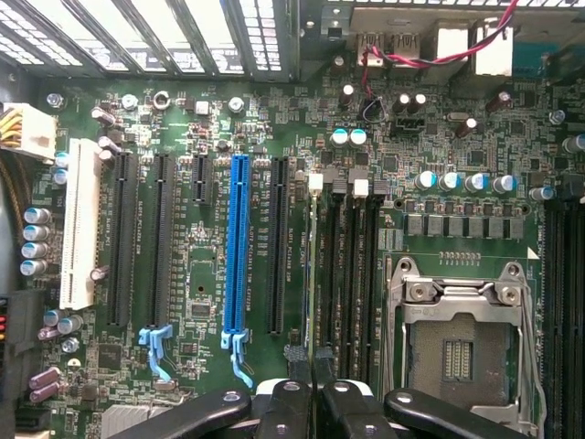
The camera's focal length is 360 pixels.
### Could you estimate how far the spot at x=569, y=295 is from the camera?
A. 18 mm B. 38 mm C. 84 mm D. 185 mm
D. 185 mm

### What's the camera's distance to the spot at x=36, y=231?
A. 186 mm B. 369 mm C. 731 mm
A. 186 mm

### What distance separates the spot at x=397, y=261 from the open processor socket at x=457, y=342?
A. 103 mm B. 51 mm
B. 51 mm

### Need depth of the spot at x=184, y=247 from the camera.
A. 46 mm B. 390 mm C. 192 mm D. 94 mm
C. 192 mm

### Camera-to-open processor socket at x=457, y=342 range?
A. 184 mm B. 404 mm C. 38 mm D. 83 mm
A. 184 mm

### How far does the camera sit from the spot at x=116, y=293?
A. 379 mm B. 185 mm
B. 185 mm

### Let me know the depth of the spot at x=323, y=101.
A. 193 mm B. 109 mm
A. 193 mm

